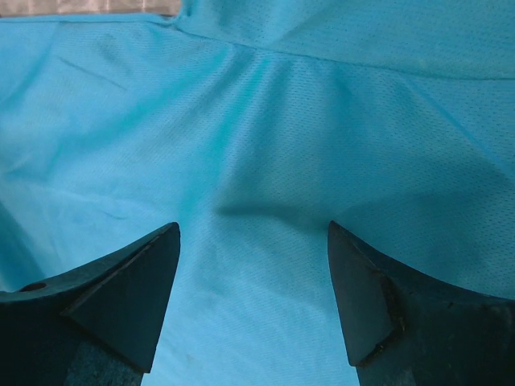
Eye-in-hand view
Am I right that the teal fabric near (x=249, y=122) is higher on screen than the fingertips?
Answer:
yes
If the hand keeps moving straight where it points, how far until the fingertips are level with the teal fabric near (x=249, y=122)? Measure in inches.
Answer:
1.5
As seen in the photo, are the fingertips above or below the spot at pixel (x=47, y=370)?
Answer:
above
